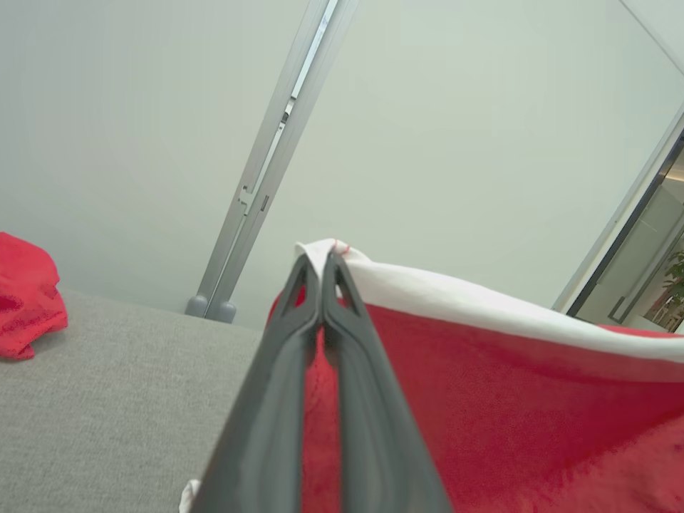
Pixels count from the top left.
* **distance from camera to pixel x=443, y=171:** 83.3 centimeters
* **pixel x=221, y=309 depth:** 77.6 centimeters
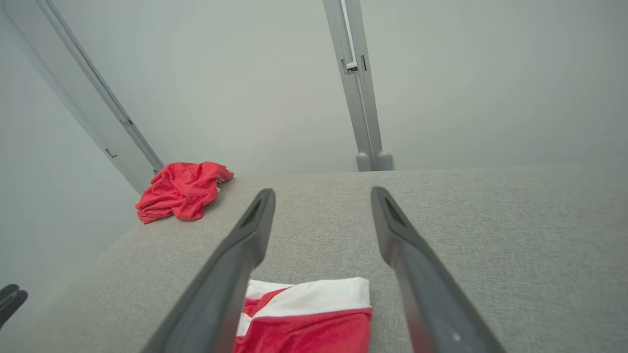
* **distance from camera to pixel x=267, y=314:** 20.0 centimeters
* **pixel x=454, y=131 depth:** 59.2 centimeters
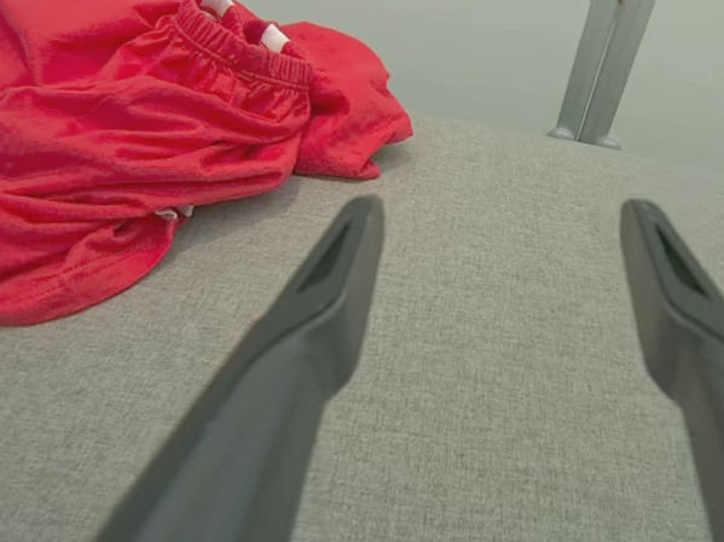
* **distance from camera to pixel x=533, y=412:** 24.3 centimeters
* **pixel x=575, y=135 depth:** 74.9 centimeters
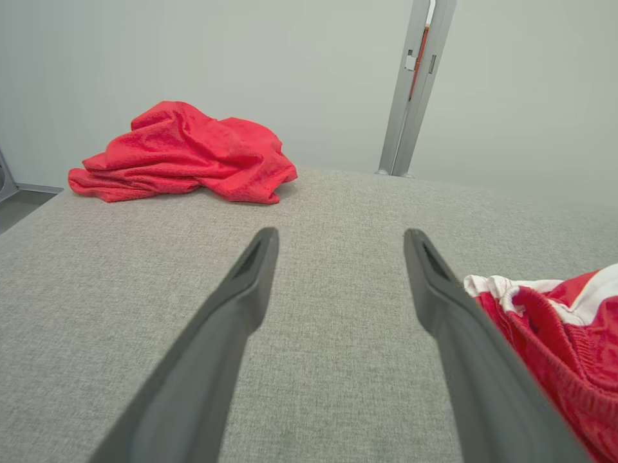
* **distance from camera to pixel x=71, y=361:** 19.3 centimeters
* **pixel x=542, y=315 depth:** 18.8 centimeters
